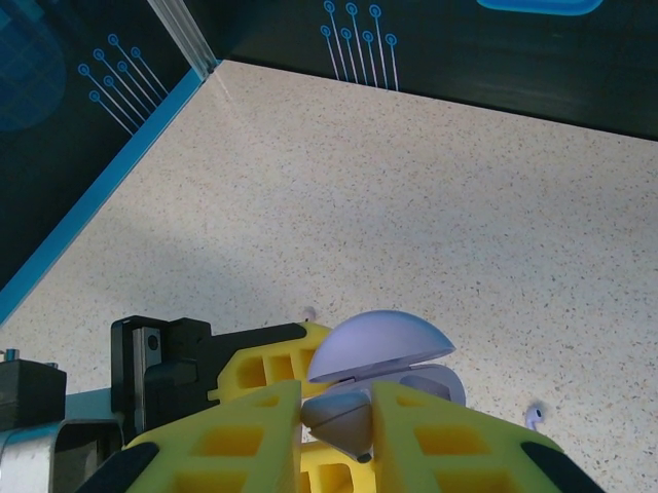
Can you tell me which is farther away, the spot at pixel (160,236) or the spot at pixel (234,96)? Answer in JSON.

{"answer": "spot at pixel (234,96)"}

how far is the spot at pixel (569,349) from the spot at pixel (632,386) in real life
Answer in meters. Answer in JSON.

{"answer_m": 0.059}

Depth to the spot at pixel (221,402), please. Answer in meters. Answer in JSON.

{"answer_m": 0.135}

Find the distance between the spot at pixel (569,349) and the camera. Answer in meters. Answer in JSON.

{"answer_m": 0.400}

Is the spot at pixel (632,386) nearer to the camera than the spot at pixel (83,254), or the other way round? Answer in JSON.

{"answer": "spot at pixel (632,386)"}

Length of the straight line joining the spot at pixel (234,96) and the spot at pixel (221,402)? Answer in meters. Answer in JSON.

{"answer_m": 0.692}

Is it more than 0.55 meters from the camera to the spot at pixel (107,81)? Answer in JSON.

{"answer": true}

